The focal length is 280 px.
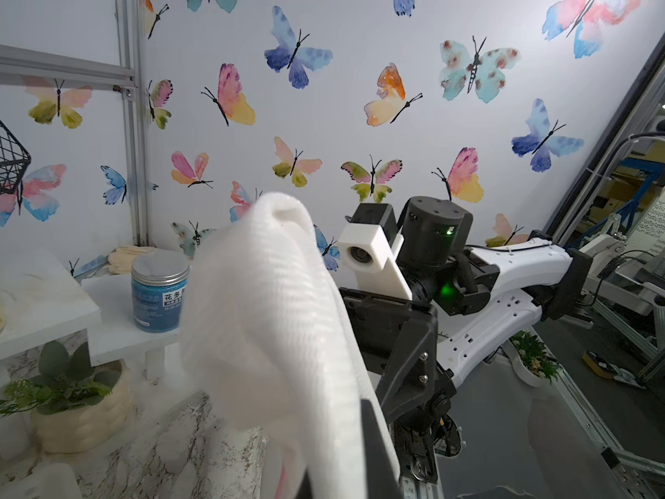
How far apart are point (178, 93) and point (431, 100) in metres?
0.560

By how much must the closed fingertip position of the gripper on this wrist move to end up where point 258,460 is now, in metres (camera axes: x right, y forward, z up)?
(-0.117, 0.332, -0.249)

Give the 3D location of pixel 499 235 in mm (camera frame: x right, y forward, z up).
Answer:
(416, 678, 32)

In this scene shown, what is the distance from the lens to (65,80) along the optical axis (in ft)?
1.748

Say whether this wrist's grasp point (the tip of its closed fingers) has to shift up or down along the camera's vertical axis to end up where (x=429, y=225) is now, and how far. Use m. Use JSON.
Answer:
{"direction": "up", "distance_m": 0.072}

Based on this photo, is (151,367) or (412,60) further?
(412,60)

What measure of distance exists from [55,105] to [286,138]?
1.354 feet

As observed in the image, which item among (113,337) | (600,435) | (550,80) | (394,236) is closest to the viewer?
(394,236)

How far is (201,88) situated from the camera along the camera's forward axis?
0.641 m

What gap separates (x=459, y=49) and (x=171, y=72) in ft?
2.002

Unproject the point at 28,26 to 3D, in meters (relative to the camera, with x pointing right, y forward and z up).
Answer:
(-0.471, 0.462, 0.324)

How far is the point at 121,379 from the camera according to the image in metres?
0.382

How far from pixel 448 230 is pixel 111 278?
0.475 metres

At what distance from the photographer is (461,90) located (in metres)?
0.570

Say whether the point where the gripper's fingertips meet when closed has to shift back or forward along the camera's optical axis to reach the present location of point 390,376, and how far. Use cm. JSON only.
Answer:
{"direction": "forward", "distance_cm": 8.9}

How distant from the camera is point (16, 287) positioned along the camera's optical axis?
11.52 inches

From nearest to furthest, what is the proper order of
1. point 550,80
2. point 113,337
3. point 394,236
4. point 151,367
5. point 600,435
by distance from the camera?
point 394,236 < point 113,337 < point 151,367 < point 550,80 < point 600,435

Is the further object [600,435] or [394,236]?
[600,435]

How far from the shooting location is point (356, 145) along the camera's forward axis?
642 mm

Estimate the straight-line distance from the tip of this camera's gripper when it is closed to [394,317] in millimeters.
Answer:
129

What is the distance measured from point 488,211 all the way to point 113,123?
0.872 m

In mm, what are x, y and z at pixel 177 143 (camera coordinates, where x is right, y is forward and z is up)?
(-371, 695, 239)

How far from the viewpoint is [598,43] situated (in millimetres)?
509

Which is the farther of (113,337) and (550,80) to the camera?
(550,80)

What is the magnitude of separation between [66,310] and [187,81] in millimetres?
541

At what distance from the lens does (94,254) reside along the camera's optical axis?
684 millimetres

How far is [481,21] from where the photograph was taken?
523 millimetres
